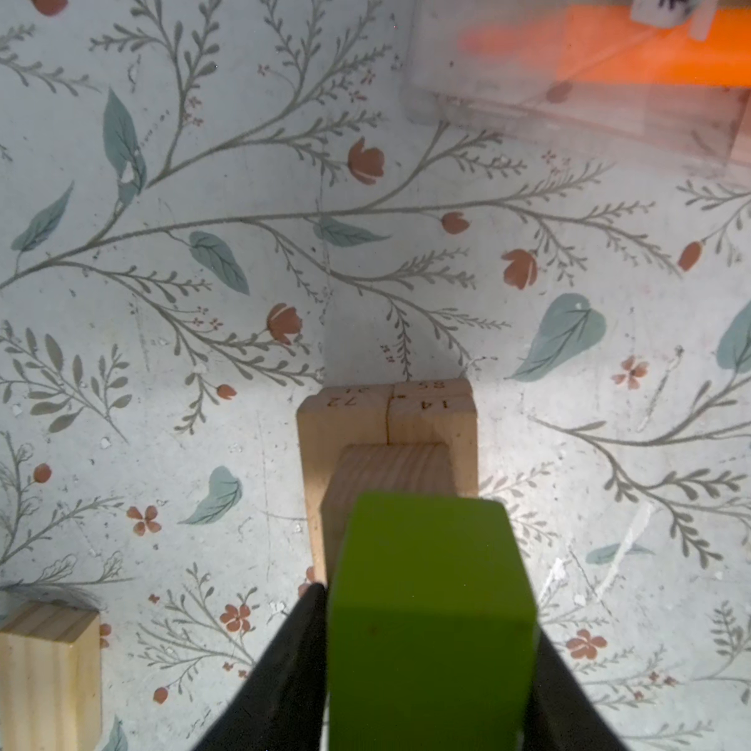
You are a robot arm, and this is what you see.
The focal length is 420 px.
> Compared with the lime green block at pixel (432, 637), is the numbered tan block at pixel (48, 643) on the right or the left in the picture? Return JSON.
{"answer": "left"}
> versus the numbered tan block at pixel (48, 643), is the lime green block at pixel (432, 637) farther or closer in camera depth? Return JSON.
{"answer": "closer"}
